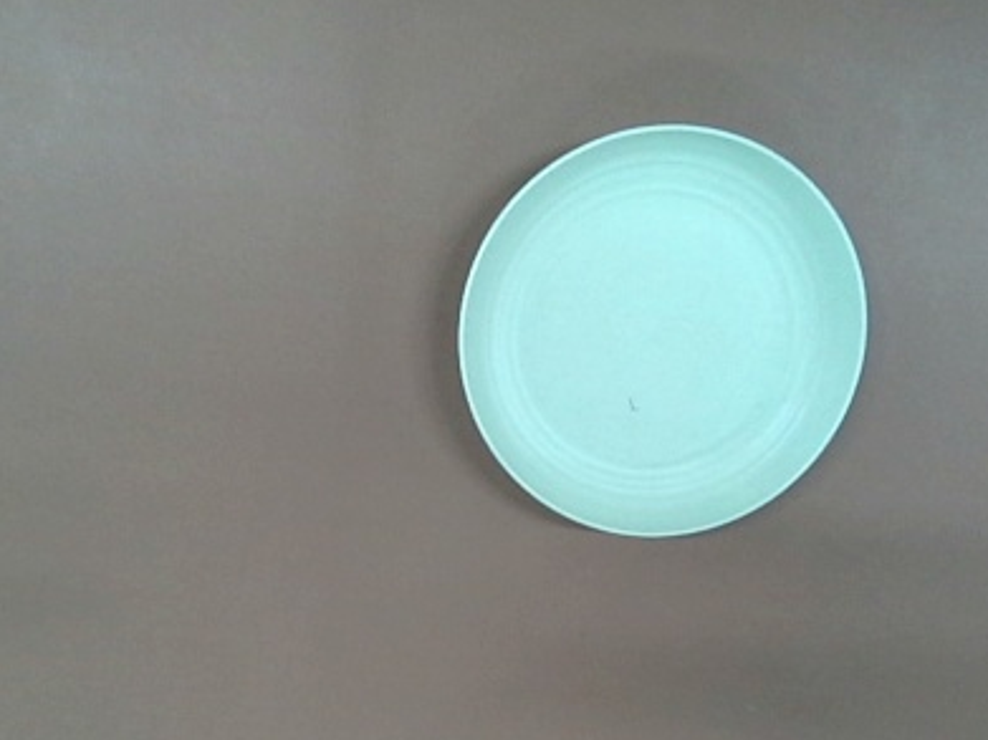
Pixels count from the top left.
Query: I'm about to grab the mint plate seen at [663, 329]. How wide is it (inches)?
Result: 9 inches
